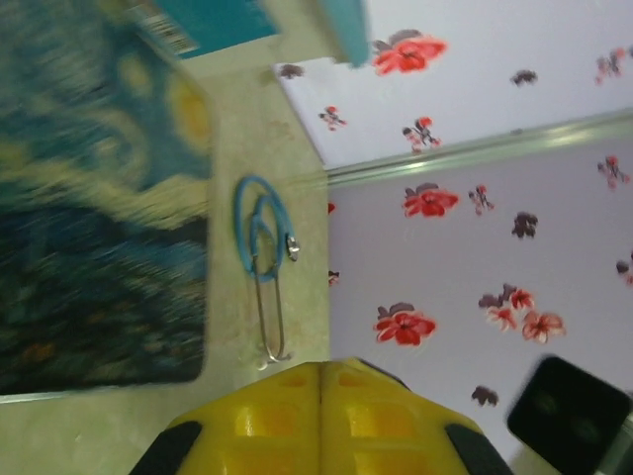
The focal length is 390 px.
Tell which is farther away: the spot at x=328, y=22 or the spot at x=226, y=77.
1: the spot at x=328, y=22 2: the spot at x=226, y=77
2
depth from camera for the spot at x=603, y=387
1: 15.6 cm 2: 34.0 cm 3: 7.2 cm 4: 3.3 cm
1
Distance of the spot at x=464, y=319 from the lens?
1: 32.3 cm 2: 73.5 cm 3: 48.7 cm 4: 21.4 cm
2
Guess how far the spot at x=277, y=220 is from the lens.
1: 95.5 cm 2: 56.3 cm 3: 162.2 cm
2
